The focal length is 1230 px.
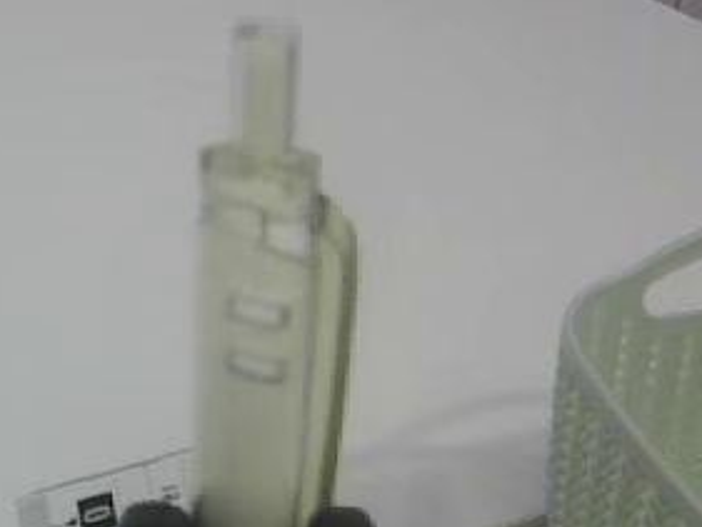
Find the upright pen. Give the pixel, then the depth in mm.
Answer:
(258, 363), 107 mm

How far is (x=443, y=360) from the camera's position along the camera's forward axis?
43.6cm

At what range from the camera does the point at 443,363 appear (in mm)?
434

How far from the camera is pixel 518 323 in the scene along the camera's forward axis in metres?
0.46

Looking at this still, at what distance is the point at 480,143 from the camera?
1.939ft

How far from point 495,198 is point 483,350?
116 mm

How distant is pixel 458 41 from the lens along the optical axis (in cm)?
70.3

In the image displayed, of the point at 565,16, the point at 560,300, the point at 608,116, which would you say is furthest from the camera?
the point at 565,16

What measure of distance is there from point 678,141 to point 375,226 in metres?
0.18

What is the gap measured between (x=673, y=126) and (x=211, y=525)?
0.55m

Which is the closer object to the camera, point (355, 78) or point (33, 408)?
point (33, 408)

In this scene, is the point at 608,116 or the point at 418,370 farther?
the point at 608,116

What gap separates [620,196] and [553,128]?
0.07 meters

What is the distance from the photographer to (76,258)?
0.47 metres

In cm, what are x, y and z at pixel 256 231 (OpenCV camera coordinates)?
(-0.8, -0.3, 10.5)

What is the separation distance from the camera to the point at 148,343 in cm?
42.4

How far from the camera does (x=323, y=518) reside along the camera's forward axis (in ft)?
0.38

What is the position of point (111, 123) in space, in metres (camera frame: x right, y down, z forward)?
(-0.113, -0.066, 0.571)
